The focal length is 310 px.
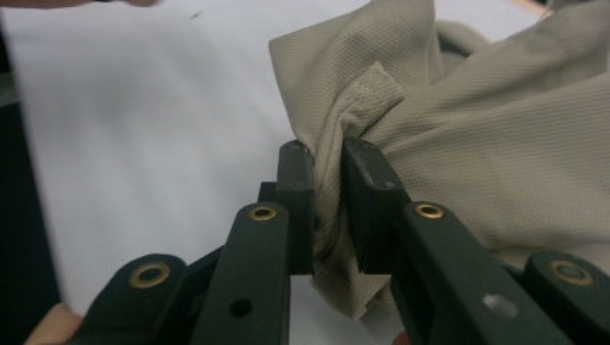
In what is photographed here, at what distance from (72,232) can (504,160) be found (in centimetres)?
17.9

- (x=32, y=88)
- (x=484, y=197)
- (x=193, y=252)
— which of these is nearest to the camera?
(x=484, y=197)

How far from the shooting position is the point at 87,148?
0.569 feet

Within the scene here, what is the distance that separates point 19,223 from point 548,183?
8.40 inches

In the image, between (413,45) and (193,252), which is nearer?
(413,45)

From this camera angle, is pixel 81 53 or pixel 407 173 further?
pixel 81 53

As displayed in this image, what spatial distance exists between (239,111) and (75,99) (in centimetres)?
10.4

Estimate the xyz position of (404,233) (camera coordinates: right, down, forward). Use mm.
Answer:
(23, 14, 70)

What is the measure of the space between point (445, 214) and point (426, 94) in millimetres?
53

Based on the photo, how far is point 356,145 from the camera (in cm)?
10.2

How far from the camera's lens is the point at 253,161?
17.9 cm

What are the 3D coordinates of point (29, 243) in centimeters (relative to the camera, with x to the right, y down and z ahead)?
(-12.3, 3.1, 13.9)

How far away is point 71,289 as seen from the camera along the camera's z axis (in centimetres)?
12.8

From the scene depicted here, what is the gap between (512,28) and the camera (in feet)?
1.074

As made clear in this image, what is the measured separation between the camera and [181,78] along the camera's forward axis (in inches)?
8.68

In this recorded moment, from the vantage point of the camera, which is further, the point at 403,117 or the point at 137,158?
the point at 137,158

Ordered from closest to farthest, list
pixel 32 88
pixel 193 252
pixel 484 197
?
pixel 484 197 → pixel 193 252 → pixel 32 88

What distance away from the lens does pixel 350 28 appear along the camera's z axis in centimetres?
10.4

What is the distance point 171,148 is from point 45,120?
0.081m

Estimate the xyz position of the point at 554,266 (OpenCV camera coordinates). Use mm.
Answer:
(49, 18, 61)

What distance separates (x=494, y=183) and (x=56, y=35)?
0.309 metres

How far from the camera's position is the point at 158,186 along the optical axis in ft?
0.534

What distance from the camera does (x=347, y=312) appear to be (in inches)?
4.30
